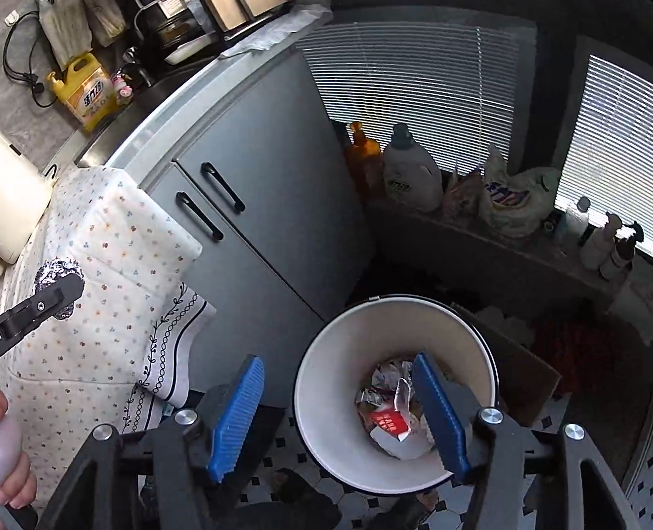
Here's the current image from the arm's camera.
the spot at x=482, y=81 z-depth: 48.0 centimeters
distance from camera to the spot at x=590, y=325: 63.0 centimeters
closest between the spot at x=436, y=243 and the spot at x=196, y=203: the spot at x=196, y=203
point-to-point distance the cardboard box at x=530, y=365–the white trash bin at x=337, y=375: 41.0 centimeters
